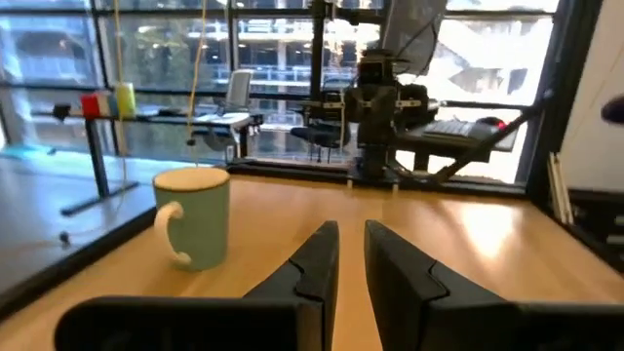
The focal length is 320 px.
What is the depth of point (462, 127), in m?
1.119
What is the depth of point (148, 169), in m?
3.543
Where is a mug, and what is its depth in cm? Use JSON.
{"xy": [191, 189], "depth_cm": 37.3}
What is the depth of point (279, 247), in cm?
48.3
